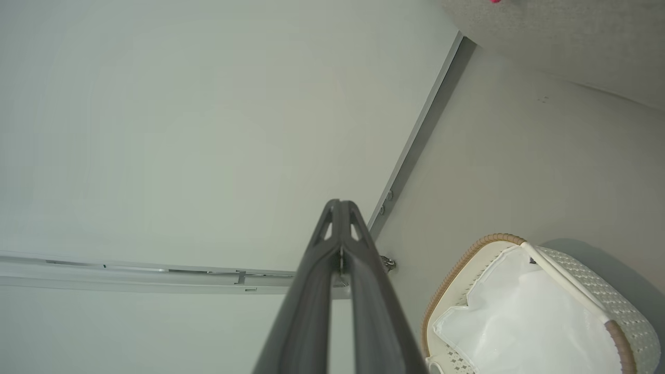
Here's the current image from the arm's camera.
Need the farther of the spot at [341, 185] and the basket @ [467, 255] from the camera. spot at [341, 185]
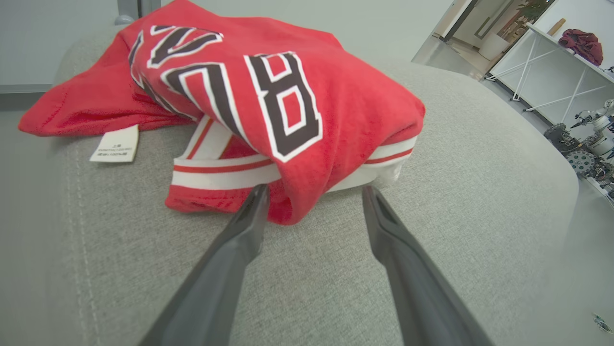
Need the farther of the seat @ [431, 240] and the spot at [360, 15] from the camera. spot at [360, 15]
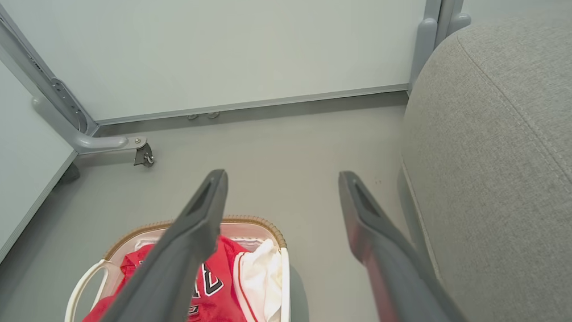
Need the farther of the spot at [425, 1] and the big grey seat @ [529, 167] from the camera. spot at [425, 1]
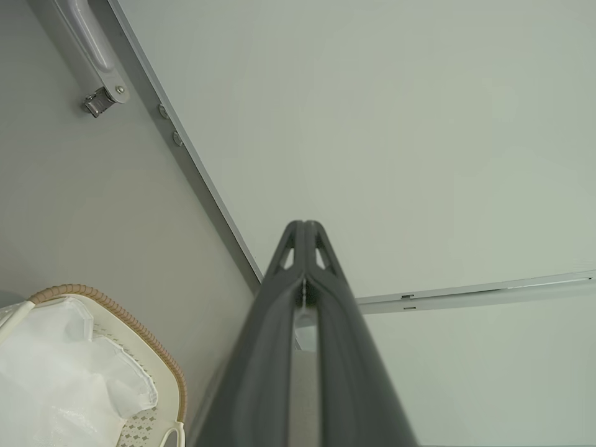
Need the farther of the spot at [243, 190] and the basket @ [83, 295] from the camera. spot at [243, 190]
